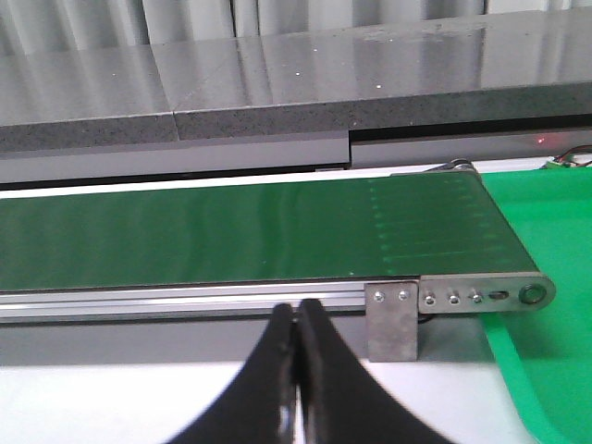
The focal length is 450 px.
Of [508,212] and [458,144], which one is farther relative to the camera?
[458,144]

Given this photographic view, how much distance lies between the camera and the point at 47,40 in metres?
1.074

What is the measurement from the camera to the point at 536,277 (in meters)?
0.282

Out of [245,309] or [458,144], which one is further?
[458,144]

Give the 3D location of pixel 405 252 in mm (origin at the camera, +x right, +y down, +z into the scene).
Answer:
(74, 28, 315)

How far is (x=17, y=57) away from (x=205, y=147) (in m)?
0.765

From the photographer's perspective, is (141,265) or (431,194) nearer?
(141,265)

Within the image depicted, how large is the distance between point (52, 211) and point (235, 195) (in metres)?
0.173

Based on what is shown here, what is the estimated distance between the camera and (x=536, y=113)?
0.545 metres

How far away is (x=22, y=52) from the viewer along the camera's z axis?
109.3cm

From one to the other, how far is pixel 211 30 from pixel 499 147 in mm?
735

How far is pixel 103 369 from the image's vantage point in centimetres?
35.3

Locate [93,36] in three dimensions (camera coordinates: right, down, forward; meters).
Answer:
(-0.483, -0.412, 1.072)

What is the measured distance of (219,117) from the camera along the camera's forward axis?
57.3 cm

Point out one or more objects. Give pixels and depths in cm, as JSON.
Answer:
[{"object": "green tray", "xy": [553, 370], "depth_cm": 30.5}]

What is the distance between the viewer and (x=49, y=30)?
3.497ft

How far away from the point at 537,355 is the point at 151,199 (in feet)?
1.129

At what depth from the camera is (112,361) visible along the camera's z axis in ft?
1.183
